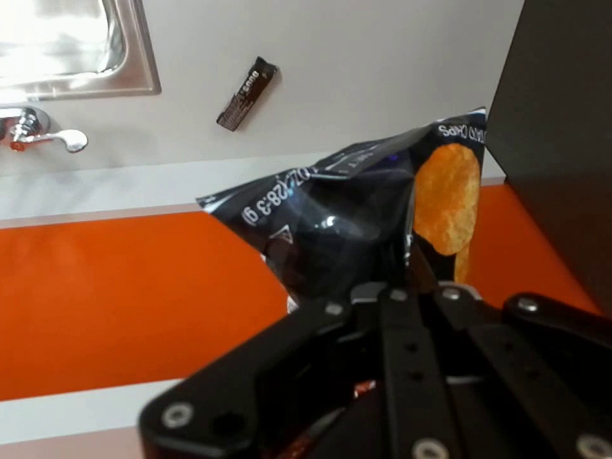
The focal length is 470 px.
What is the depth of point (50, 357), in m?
0.550
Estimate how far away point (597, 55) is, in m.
0.570
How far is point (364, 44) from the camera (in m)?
0.672
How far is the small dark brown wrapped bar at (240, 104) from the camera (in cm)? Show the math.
Physical size ≈ 12.3 cm
Endpoints: (225, 128), (268, 63)
Apparent size = √((268 − 225)² + (128 − 63)²) = 78 px
Distance = focal length × physical size / apparent size = 470 × 12.3 / 78 = 74.1 cm
